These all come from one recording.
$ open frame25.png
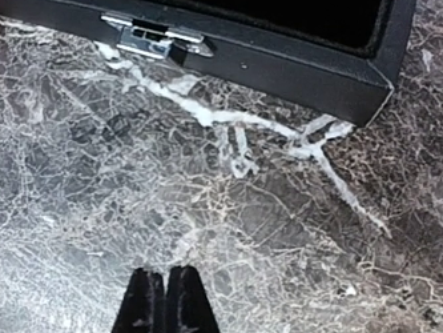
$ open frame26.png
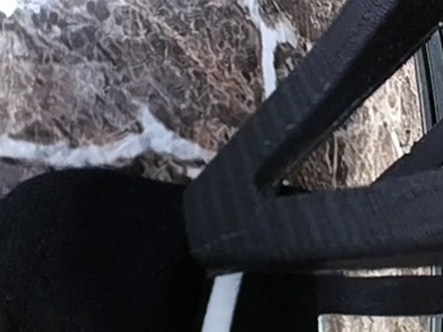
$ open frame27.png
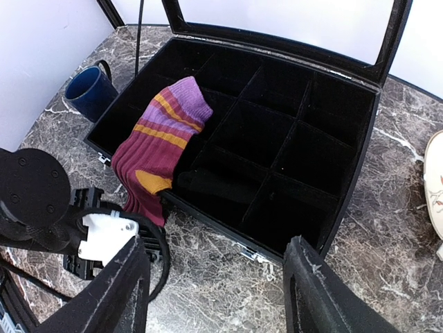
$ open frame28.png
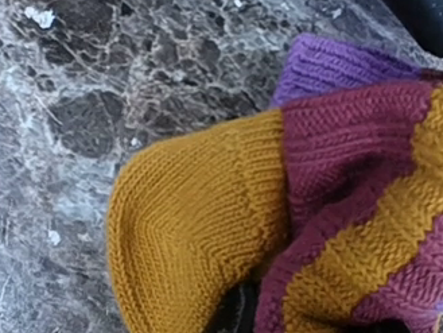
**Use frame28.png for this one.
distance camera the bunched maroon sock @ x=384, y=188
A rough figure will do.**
3in.

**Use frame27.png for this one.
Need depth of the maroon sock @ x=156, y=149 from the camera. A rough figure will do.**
12in.

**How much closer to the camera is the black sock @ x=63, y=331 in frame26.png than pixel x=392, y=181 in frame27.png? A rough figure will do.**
8in.

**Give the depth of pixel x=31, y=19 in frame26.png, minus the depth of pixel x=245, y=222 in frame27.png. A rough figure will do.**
-6in.

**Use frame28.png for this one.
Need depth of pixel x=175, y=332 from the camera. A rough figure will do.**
4in.

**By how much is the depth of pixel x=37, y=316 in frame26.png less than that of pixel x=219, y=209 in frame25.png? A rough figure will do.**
5in.

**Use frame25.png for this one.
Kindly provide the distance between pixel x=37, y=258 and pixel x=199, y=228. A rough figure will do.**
3in.

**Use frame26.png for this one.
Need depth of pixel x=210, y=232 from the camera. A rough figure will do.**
3in.

